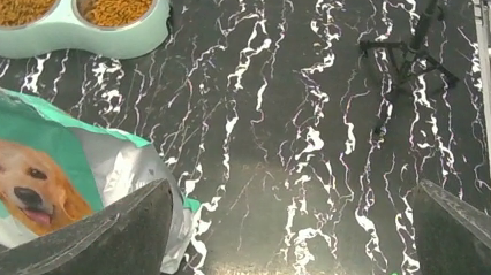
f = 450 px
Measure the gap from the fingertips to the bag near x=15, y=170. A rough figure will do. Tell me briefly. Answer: Roughly 277 mm.
